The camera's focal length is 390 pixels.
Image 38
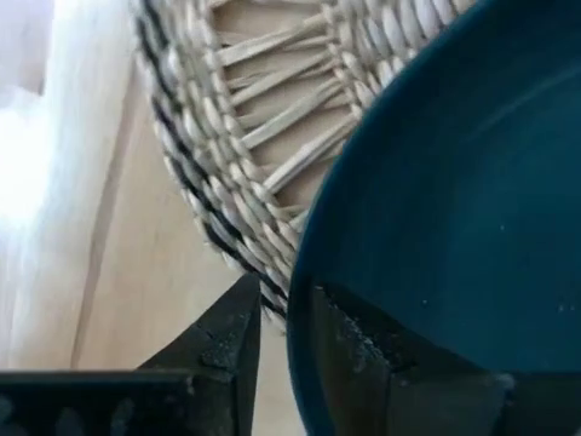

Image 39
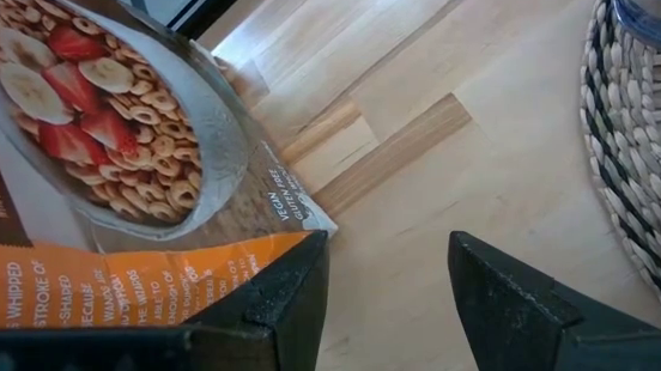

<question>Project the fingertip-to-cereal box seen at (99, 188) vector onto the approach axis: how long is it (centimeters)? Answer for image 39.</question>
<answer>3.9 cm from the fingertips.</answer>
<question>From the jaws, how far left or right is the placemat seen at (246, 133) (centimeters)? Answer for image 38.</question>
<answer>1.1 cm left, approximately.</answer>
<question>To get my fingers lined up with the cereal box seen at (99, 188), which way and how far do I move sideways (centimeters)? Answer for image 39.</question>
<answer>10.6 cm left to line up with the cereal box seen at (99, 188).</answer>
